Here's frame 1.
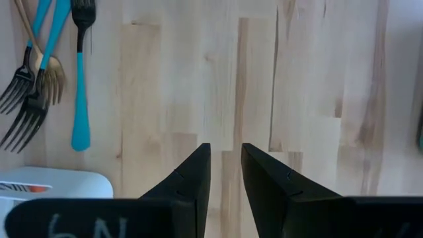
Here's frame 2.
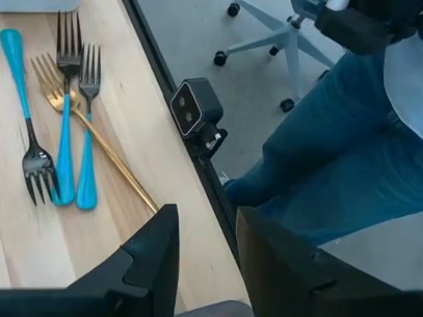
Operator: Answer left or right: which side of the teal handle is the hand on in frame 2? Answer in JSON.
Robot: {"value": "right"}
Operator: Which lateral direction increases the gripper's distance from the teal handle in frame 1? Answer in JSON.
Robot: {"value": "right"}
